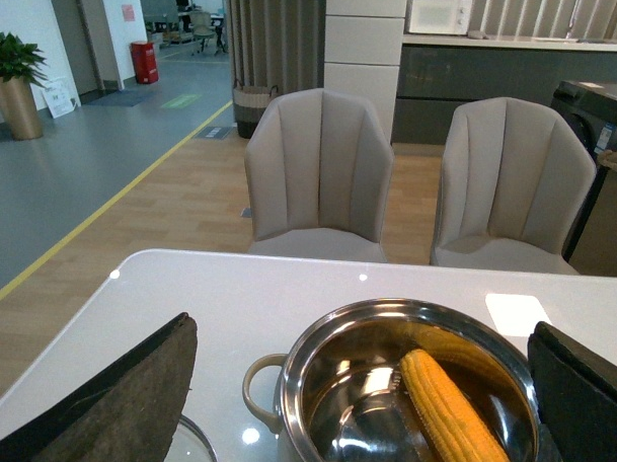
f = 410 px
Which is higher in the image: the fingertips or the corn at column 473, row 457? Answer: The fingertips are higher in the image.
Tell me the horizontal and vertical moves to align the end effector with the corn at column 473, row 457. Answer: The move is 4.8 inches to the right and 10.4 inches down.
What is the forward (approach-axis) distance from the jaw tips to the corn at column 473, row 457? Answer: 5.2 inches.
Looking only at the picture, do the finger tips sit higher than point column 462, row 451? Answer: Yes.
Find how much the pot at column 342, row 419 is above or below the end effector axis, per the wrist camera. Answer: I'd say 11.9 inches down.
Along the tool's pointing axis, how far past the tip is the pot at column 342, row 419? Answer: About 7.8 inches, forward only.
